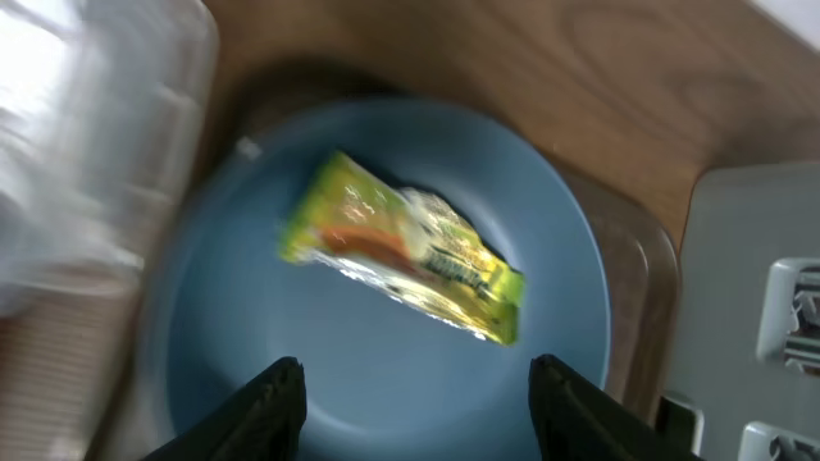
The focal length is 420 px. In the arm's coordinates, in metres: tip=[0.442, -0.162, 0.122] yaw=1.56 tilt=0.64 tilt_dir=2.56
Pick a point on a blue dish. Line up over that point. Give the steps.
Blue dish: pixel (417, 388)
Where the gripper would land: (319, 313)
Error right in the picture ≈ 0.053 m
Error up in the picture ≈ -0.042 m
Picture right, in the arm's axes = (cos(yaw), sin(yaw)) = (cos(1.56), sin(1.56)) = (0.011, 1.000)
Picture up, in the arm's axes = (-sin(yaw), cos(yaw)) = (-1.000, 0.011)
Move = error right × picture right + error up × picture up = 0.053 × (0.011, 1.000) + (-0.042) × (-1.000, 0.011) = (0.043, 0.053) m
Target = tip + move = (0.442, -0.162) + (0.043, 0.053) = (0.485, -0.109) m
Length of the move = √(0.043² + 0.053²) = 0.068 m
Lined up already (within 0.02 m)? 0.068 ≥ 0.02, so no
